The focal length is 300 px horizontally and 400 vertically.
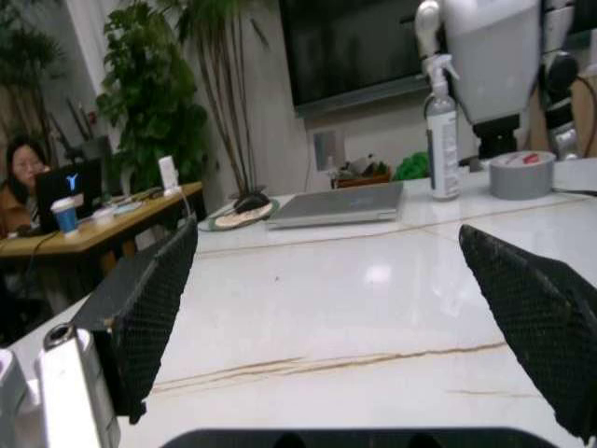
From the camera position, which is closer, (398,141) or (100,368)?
(100,368)

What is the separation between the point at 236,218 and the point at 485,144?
2.305 ft

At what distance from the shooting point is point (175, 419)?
0.319m

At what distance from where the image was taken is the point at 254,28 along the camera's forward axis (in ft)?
7.946

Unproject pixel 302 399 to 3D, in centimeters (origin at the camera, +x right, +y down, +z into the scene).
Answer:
(0.7, 13.1, 30.4)

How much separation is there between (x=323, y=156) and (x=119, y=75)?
1.913 meters

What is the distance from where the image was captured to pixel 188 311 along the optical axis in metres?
0.502

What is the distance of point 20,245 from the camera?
147.3 cm

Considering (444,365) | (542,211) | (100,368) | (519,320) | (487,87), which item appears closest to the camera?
(100,368)

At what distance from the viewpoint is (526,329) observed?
88mm

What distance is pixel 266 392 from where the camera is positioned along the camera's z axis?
1.059 ft

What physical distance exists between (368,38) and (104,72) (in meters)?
2.323

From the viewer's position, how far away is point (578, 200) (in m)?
0.503

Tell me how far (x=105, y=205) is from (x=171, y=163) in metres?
0.523

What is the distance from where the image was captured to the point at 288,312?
17.15 inches

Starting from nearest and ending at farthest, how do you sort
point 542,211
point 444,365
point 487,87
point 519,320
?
point 519,320 < point 444,365 < point 542,211 < point 487,87

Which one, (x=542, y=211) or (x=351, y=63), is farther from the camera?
(x=351, y=63)

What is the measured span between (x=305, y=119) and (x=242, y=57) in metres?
0.648

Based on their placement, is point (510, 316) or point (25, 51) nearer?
point (510, 316)

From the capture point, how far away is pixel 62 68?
3060mm

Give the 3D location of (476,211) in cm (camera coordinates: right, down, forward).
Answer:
(33.4, -2.2, 55.7)

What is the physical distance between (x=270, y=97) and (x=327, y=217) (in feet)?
7.108

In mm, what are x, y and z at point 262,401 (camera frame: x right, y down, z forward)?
(-35, 136, 313)
